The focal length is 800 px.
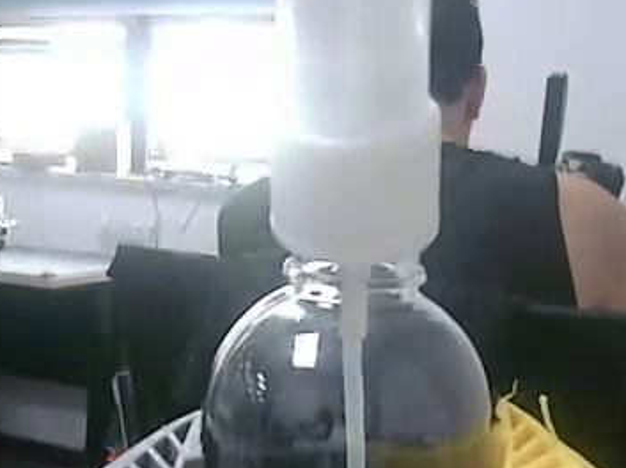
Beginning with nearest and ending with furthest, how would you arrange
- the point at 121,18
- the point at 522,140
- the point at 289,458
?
1. the point at 289,458
2. the point at 522,140
3. the point at 121,18

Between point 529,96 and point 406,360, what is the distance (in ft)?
6.266

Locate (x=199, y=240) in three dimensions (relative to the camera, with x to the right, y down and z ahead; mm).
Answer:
(-358, 20, 2546)

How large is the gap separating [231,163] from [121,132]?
41.1cm

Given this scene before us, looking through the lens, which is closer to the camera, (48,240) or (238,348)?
(238,348)

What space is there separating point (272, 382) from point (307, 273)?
0.052ft

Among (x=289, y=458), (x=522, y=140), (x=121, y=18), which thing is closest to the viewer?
(x=289, y=458)

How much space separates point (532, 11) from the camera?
6.236 ft

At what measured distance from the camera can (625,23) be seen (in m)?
1.842

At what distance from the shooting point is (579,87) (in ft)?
6.186

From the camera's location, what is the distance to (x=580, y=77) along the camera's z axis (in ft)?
6.176

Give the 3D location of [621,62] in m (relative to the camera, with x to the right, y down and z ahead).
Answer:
(0.699, -0.386, 1.853)

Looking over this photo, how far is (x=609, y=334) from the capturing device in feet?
2.247

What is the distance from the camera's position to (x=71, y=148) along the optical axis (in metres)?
2.757

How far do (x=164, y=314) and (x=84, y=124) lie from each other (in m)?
2.140

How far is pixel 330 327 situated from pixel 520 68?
1.919m

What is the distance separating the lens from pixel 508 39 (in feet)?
6.311

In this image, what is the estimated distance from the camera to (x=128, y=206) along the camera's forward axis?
260.2 centimetres

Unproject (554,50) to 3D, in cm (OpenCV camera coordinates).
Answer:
(55.9, -42.4, 189.5)

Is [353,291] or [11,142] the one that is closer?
[353,291]

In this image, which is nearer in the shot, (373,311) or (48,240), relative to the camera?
(373,311)

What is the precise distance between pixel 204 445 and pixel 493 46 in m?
1.930

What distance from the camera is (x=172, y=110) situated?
2.632m
